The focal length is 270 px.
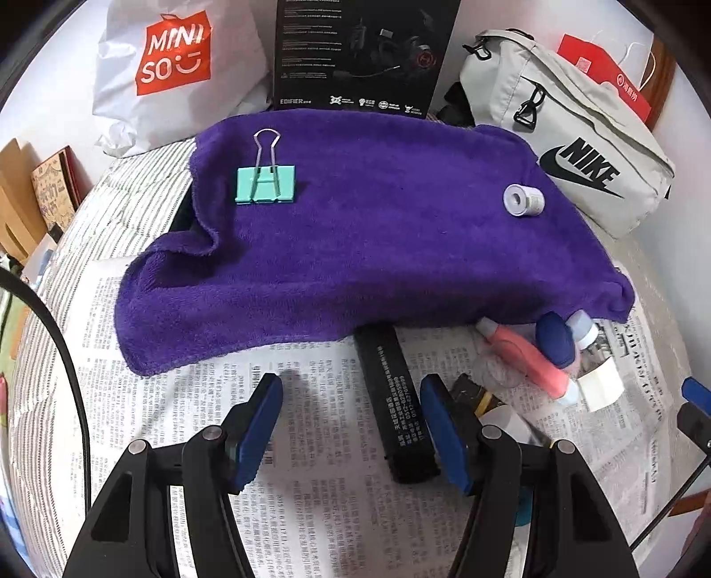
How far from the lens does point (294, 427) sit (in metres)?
0.11

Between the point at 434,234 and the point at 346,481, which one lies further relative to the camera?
the point at 434,234

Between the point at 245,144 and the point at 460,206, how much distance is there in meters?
0.19

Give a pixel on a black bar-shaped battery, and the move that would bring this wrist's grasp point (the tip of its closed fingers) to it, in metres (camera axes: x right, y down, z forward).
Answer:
(396,400), offset (0.019, 0.004, -0.019)

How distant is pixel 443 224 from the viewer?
186 mm

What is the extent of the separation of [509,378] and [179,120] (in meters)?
0.38

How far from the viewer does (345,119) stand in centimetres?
21.2

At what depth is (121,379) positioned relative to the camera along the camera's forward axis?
0.11 metres

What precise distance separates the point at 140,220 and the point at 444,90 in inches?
18.39

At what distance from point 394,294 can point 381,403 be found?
1.85 inches

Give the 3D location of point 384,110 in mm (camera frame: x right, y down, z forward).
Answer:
(44, -266, 294)

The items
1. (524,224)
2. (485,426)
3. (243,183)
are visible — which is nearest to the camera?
(485,426)

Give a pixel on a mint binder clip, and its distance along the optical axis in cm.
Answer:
(265, 182), 16.9 cm

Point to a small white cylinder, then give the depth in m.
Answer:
[525,200], 0.191 m

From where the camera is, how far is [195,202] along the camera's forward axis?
136 mm

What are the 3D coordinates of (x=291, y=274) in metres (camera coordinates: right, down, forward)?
(-0.033, -0.019, 0.148)

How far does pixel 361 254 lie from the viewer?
16.2 centimetres

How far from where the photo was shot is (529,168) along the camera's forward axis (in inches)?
9.05

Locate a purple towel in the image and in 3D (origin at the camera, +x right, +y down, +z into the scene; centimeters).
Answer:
(356, 240), at (0.3, -4.3, 16.7)

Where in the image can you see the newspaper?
(311, 489)

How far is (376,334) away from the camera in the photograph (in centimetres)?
12.9
